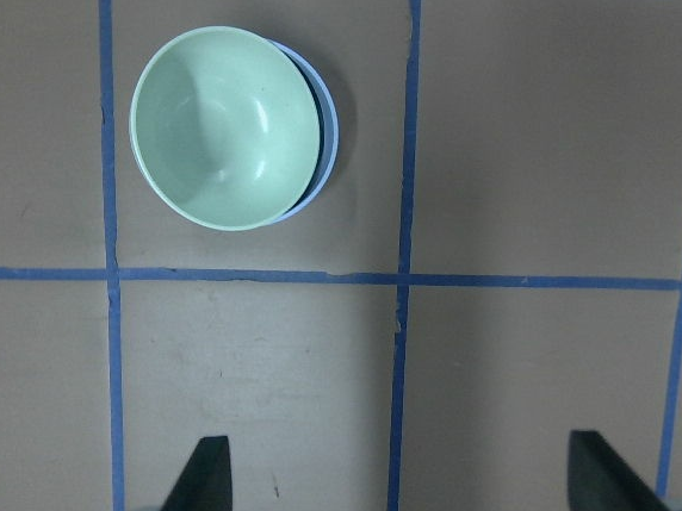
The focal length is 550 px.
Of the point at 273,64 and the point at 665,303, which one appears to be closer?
the point at 273,64

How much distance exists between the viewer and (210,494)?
12.7 cm

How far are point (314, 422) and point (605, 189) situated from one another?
1.033 feet

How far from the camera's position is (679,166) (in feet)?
1.475

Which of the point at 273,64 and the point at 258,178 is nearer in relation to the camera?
the point at 273,64

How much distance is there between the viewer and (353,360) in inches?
18.68

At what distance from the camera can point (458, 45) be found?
0.436m

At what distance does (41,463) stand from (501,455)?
403mm

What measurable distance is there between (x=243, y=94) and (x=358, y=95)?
0.090 m

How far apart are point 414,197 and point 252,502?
303 mm

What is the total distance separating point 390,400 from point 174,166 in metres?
0.263

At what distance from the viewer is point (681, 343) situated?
0.472 m

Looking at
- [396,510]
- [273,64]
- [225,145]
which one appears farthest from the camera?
[396,510]

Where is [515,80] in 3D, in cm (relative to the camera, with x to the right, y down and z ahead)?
(14.0, -14.1, 44.0)

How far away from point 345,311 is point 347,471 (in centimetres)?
14.4

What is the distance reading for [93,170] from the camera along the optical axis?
451mm

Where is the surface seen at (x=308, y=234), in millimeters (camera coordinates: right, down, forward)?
(-27, -18, 459)

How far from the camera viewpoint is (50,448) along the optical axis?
48.7 cm

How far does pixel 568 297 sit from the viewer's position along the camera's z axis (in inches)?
18.35

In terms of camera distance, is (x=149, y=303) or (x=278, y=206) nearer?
(x=278, y=206)

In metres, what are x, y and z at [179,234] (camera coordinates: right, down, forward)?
(-0.133, -0.018, 0.459)

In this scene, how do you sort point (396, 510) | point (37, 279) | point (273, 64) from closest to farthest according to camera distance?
point (273, 64) < point (37, 279) < point (396, 510)

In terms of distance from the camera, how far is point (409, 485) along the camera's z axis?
1.612ft
